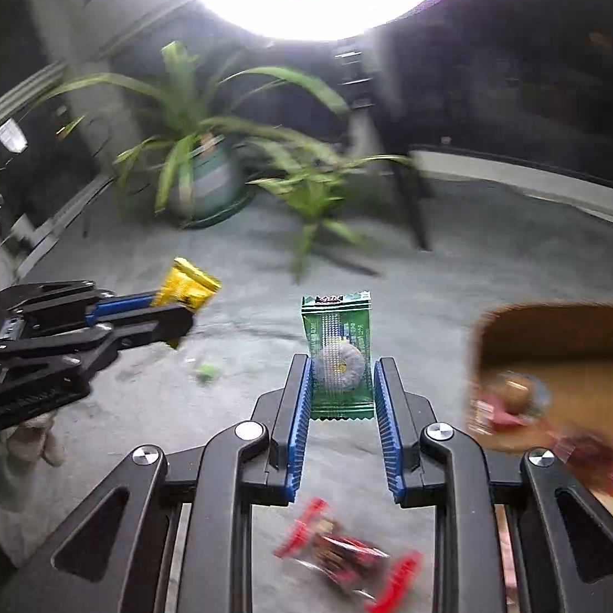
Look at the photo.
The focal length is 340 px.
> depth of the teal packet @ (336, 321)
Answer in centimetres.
about 13 cm
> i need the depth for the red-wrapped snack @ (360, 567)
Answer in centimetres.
about 15 cm
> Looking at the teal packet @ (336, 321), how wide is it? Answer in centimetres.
about 2 cm
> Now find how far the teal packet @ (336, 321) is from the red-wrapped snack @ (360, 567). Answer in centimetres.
about 16 cm
